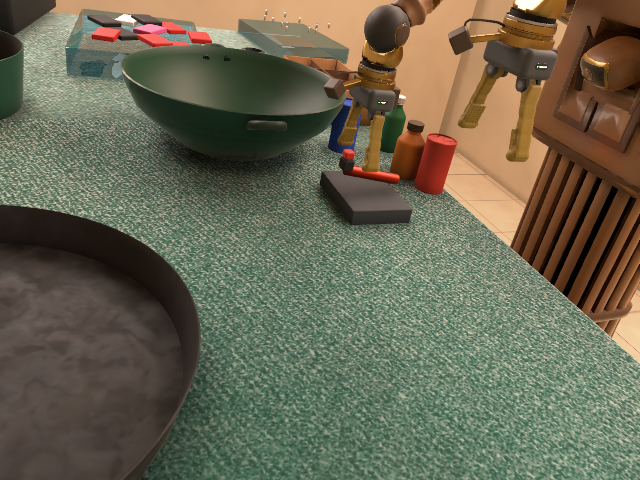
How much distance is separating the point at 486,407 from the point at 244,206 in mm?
521

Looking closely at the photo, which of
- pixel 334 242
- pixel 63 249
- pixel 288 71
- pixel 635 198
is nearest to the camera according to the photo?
pixel 63 249

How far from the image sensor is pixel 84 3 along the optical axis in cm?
257.4

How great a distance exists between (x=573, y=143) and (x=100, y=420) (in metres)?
0.985

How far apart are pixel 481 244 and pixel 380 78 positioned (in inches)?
13.53

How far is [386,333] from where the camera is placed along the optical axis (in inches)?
28.90

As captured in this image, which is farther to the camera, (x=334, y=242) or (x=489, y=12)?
(x=489, y=12)

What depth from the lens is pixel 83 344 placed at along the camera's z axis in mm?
620

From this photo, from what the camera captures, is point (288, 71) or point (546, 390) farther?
point (288, 71)

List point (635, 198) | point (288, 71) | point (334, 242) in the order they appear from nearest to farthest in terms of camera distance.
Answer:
point (334, 242), point (635, 198), point (288, 71)

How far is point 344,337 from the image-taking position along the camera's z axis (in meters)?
0.713

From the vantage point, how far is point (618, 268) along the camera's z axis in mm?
1135

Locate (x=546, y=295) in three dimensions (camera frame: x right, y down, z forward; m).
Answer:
(0.359, 0.088, 0.882)

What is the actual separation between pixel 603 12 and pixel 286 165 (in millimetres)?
659

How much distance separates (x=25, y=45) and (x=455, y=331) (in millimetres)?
1442

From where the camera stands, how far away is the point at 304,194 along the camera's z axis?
1.046 metres

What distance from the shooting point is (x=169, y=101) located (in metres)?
0.949

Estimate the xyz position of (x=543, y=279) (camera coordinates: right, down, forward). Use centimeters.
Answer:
(37.1, 6.6, 92.4)

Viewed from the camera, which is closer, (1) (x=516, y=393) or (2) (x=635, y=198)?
(1) (x=516, y=393)

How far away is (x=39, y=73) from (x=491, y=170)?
255.5cm

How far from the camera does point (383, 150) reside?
4.269ft

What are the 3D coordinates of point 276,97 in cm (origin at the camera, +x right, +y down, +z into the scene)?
(-10.2, -33.5, 130.8)

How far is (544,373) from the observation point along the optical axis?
71.8 centimetres
